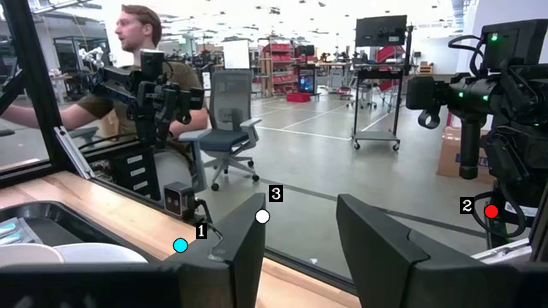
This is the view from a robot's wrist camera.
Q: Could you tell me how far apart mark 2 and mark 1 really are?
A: 44.0 cm
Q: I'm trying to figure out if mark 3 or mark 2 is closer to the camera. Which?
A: Mark 3
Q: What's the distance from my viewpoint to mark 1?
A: 39.3 cm
